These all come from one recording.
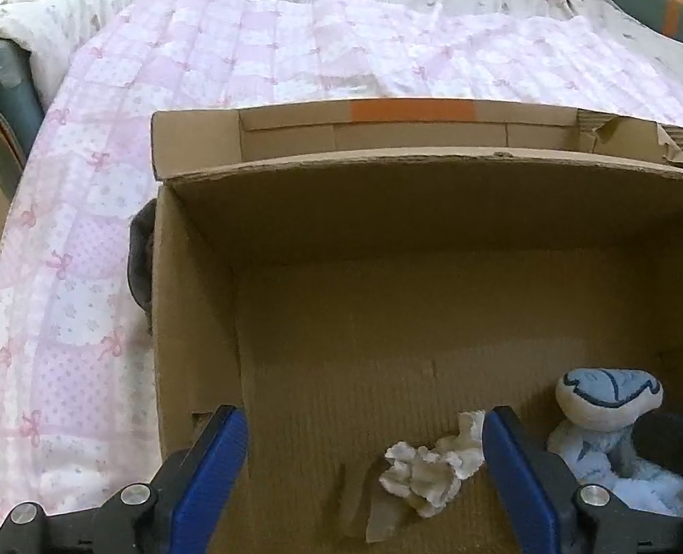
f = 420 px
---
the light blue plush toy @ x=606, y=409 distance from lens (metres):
0.168
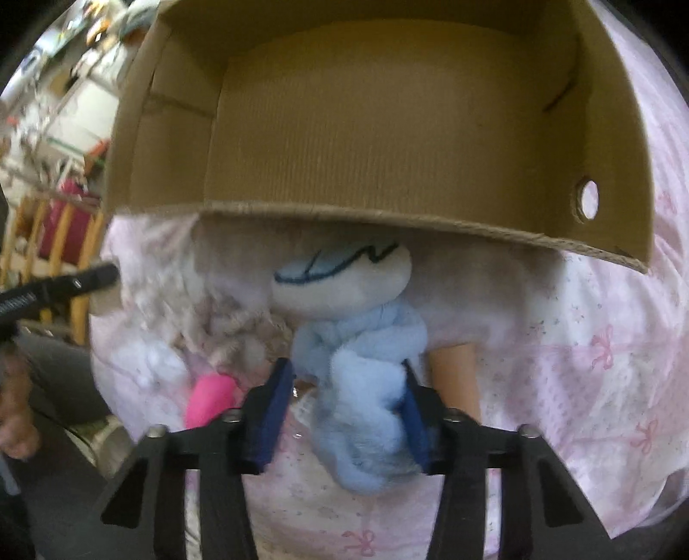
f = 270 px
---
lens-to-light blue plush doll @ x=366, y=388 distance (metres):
0.092
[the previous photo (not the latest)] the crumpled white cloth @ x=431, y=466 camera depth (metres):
0.183
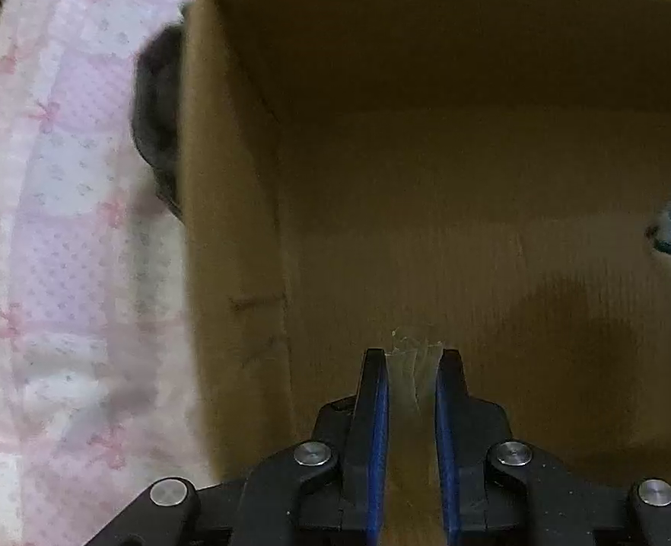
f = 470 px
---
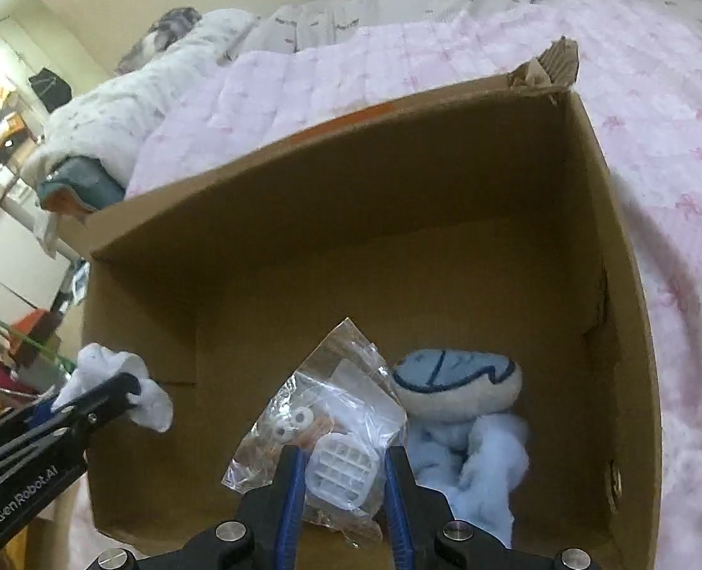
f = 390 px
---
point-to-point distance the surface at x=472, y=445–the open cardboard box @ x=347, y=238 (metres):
0.147
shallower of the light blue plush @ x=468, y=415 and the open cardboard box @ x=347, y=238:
light blue plush
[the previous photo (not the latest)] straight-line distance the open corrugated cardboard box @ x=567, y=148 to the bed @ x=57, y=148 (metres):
0.286
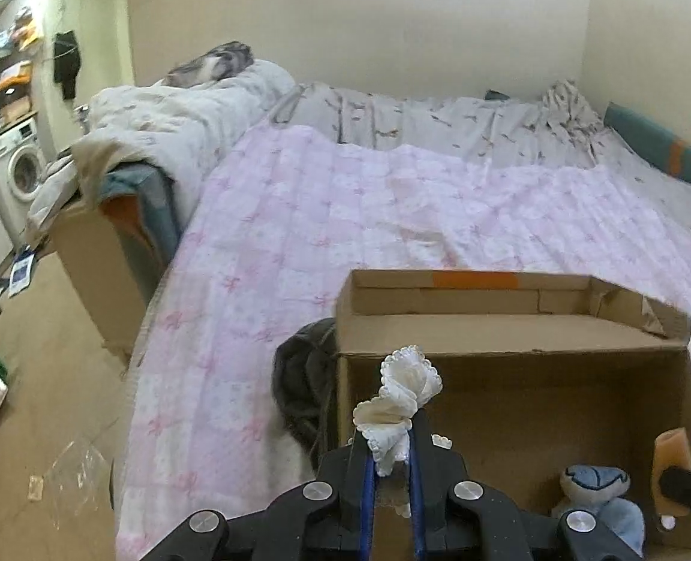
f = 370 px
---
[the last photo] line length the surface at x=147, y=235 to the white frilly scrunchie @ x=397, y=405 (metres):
0.448
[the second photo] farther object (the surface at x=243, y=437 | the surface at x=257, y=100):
surface at x=257, y=100
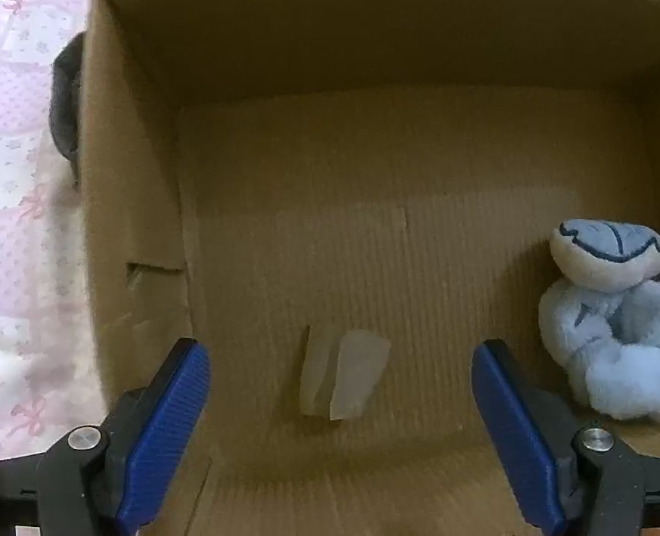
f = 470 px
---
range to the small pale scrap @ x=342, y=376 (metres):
0.197
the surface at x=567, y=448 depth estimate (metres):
0.074
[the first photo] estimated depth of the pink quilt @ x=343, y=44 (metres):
0.519
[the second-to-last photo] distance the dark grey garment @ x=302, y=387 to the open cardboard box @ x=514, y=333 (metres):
0.193
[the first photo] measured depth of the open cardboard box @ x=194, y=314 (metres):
0.156
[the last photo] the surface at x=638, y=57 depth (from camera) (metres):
0.181
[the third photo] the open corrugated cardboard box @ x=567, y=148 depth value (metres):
0.191
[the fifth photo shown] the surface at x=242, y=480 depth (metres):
0.289
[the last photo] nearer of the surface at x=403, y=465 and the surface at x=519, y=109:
surface at x=403, y=465
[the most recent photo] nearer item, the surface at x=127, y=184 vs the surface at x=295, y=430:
surface at x=127, y=184
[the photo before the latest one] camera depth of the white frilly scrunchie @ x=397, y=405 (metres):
0.106
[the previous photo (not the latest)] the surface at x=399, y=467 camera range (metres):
0.099
